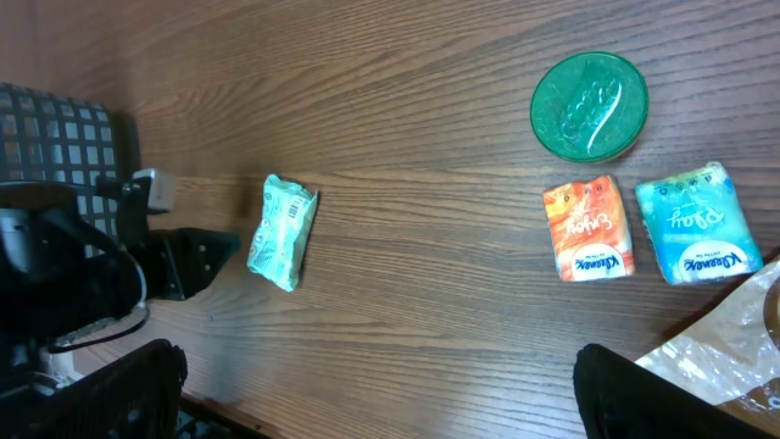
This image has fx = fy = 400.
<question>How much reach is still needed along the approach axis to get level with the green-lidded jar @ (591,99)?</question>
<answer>Roughly 17.4 cm.</answer>
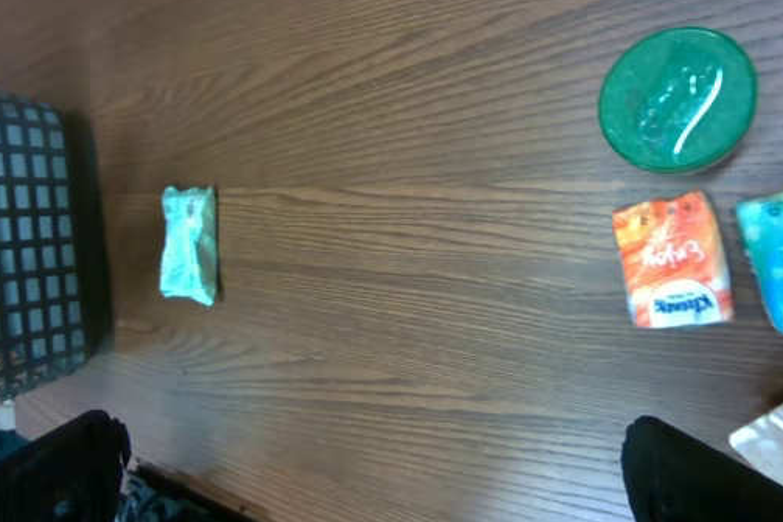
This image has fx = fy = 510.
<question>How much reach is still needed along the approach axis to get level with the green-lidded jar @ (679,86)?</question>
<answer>Roughly 17.2 cm.</answer>
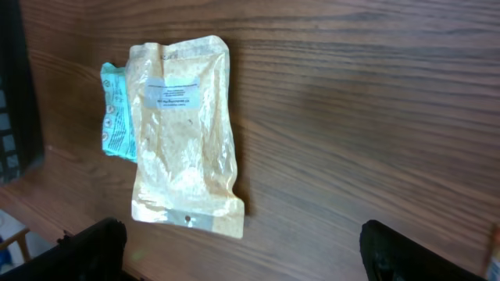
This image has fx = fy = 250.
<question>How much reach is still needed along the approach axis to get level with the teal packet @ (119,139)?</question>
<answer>Roughly 22.9 cm.</answer>
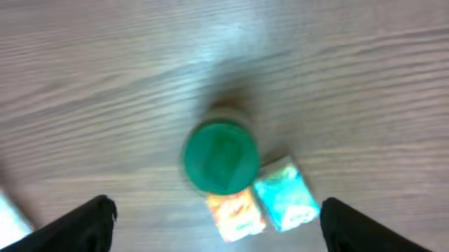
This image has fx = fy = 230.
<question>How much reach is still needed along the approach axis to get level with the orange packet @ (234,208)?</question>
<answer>Roughly 12.1 cm.</answer>
